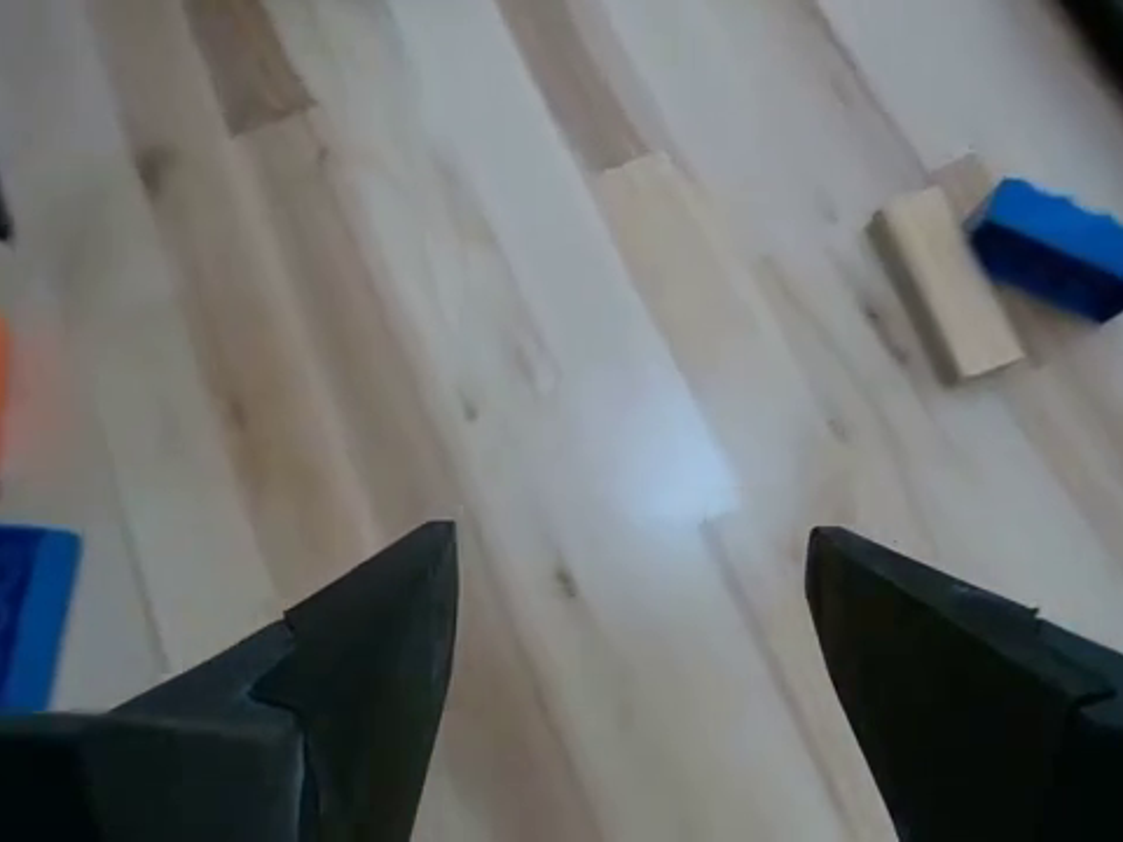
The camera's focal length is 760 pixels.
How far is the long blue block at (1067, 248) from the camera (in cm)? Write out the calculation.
Real size ~ 3.6 cm
Edge pixels: (1046, 301), (1085, 208)
Size in pixels = sqrt((1085 - 1046)**2 + (301 - 208)**2) = 101 px
Distance from the camera = focal length * real size / size in pixels = 760 * 3.6 / 101 = 27.1 cm
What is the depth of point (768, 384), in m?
0.294
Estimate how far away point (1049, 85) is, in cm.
32.2
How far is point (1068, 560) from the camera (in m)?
0.274
